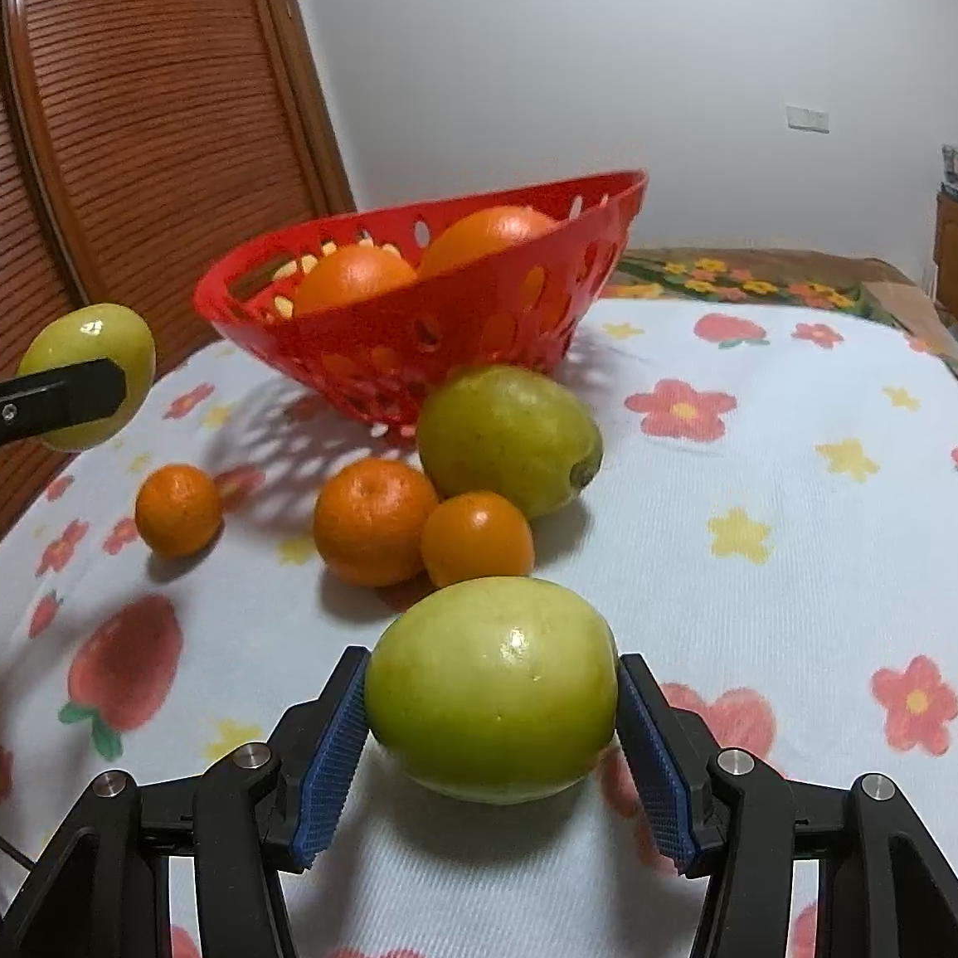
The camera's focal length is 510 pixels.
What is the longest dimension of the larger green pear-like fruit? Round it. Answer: 6cm
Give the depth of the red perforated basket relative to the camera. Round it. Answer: 18cm
